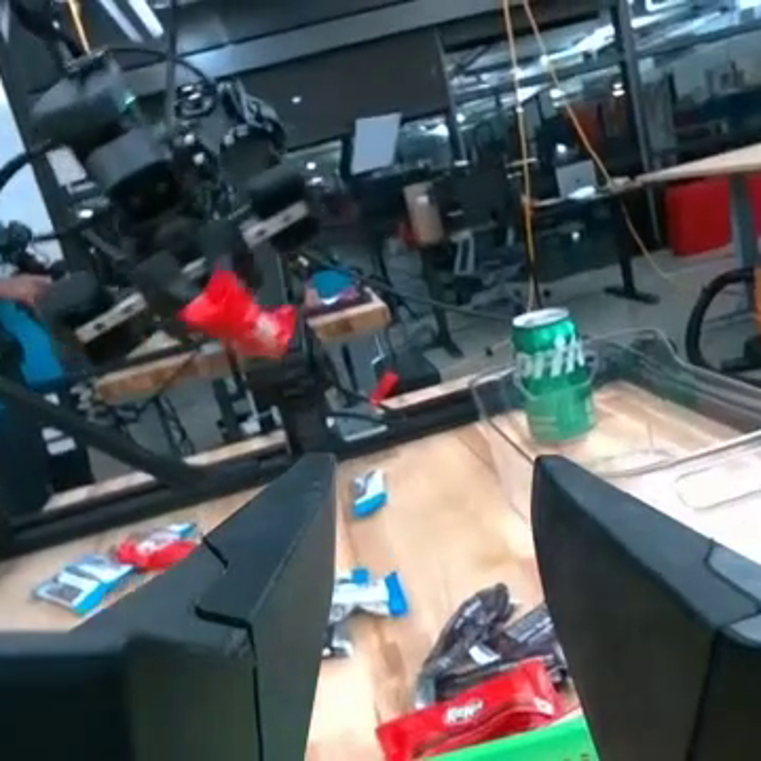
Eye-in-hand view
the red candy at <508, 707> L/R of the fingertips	Right.
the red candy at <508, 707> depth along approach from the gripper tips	16.1 centimetres.
